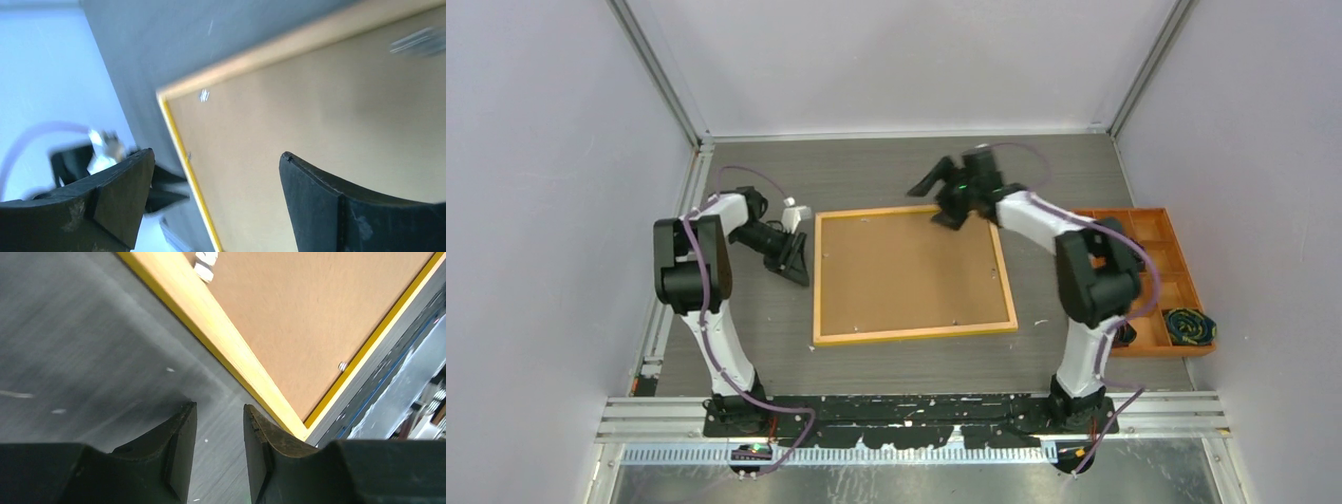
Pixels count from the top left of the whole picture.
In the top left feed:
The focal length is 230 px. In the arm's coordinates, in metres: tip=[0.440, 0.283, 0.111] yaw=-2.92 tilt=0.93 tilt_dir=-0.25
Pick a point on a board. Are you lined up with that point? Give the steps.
Board: at (315, 115)
Going straight down, the gripper lands at: (298, 115)
Error right in the image: about 0.015 m
Error up in the image: about 0.005 m
Image right, in the arm's axes = (cos(yaw), sin(yaw)) = (cos(-2.92), sin(-2.92)) = (-0.976, -0.220)
Image up, in the arm's axes = (-sin(yaw), cos(yaw)) = (0.220, -0.976)
Move = error right * image right + error up * image up = 0.015 * (-0.976, -0.220) + 0.005 * (0.220, -0.976) = (-0.014, -0.008) m
Target = tip + move = (0.440, 0.283) + (-0.014, -0.008) = (0.426, 0.275) m
Distance to move = sqrt((-0.014)^2 + (-0.008)^2) = 0.016 m
Lined up (within 0.02 m)? 0.016 < 0.02, so yes
